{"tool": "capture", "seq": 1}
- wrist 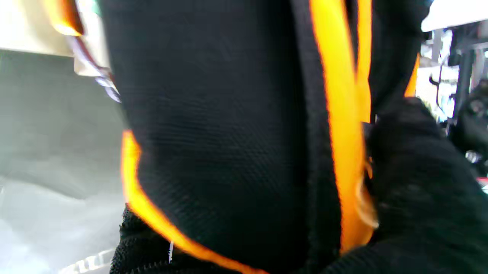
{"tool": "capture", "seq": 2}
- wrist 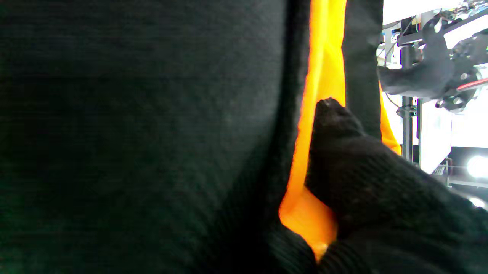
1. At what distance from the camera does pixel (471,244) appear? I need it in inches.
1.9
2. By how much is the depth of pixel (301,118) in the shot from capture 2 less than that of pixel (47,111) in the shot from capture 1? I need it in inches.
14.1
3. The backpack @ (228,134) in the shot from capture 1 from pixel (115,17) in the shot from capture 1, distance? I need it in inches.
1.7
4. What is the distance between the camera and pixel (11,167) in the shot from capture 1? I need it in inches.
15.2
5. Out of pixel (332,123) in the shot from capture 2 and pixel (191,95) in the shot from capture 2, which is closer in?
pixel (191,95) in the shot from capture 2
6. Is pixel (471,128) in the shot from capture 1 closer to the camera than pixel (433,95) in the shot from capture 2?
Yes.
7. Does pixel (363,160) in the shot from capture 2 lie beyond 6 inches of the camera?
No.
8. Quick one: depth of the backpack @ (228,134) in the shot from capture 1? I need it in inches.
2.3
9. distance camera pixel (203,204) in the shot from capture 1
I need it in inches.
2.4
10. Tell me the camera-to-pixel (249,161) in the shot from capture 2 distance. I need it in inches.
2.5
